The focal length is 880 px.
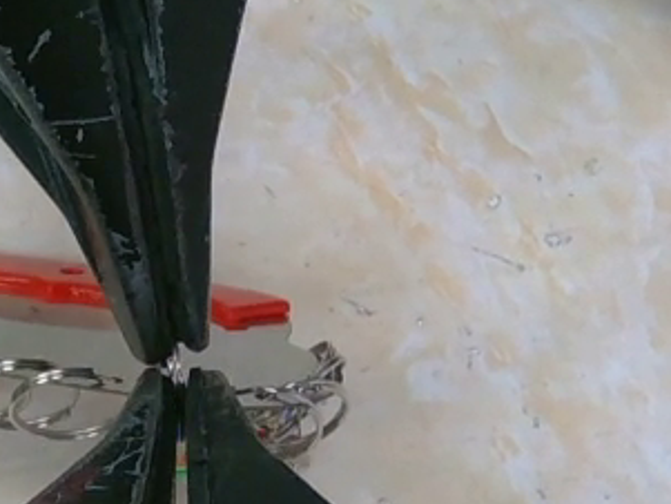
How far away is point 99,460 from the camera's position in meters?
0.10

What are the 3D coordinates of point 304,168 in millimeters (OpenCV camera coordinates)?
(-11, -28, 292)

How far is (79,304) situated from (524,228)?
0.529ft

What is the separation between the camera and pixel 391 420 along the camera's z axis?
0.862 feet

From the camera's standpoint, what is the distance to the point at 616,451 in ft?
0.93

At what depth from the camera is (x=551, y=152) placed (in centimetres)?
33.1

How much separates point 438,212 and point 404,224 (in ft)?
0.05

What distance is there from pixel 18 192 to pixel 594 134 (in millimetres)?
211

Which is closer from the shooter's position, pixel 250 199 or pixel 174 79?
pixel 174 79

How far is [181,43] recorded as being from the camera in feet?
0.34

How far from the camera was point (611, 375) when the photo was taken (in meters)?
0.30

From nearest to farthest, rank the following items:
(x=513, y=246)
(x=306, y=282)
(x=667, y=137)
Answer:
(x=306, y=282) < (x=513, y=246) < (x=667, y=137)

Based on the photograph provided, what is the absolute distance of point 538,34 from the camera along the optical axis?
35.7cm

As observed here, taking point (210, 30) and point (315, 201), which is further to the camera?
point (315, 201)

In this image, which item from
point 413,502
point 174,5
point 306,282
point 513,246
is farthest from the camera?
point 513,246

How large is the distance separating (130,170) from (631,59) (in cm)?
30.0

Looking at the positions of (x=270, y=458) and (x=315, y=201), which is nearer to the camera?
(x=270, y=458)

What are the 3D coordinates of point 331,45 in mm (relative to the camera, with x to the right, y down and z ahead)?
(-2, -74, 319)

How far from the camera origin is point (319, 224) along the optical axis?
28.5 centimetres

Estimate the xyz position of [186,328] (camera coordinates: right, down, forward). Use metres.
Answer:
(-0.024, 0.012, 0.138)

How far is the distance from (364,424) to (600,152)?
0.484ft

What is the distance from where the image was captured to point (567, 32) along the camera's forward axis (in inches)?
14.27
